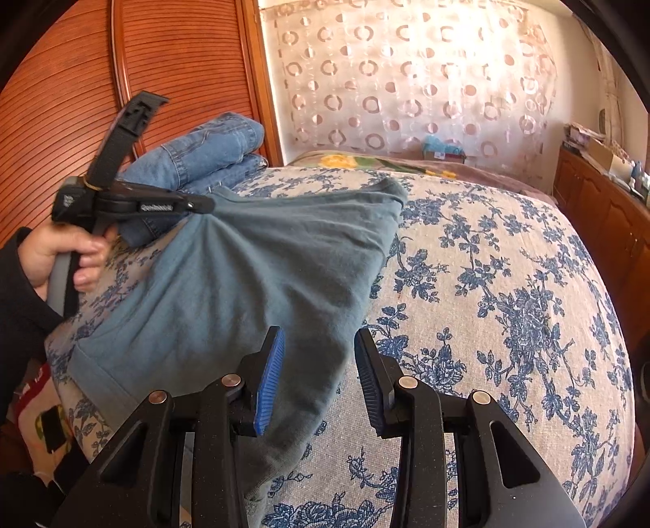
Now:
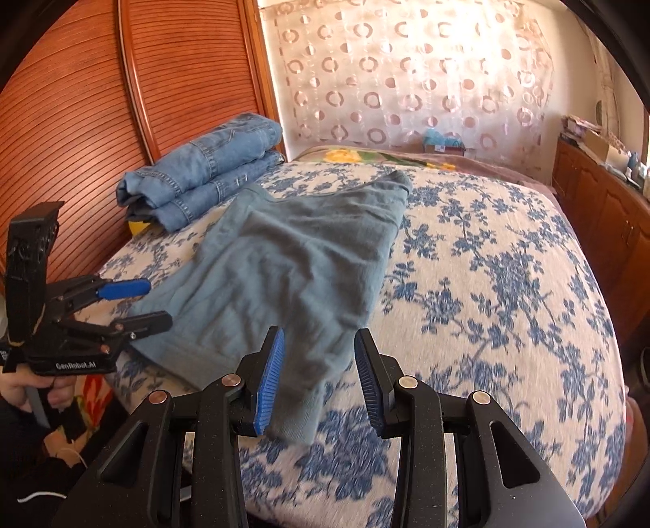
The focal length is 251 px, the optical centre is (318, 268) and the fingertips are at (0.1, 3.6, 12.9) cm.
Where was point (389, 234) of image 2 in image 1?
[371, 266]
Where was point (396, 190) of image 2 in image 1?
[386, 202]
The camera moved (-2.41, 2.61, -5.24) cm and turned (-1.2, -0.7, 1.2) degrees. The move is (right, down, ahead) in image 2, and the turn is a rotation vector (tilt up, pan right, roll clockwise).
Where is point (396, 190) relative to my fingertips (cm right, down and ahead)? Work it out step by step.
Match in image 1: (386, 202)
Lens distortion: small
Corrected for the turn = (386, 202) rotated by (1.2, 0.7, -1.2) degrees = (388, 195)
Shift in x = 388 − 396 = -8 px, too small to triangulate
Depth ≈ 28.0 cm
Right of the camera ≈ 9.4 cm
Down from the camera ≈ -9.4 cm
From the fingertips = (right, down, depth) − fingertips = (9.4, -9.4, 28.0) − (0.1, 3.6, 12.9) = (9.3, -13.0, 15.1) cm
If I closed now, would that point be between the fingertips? no
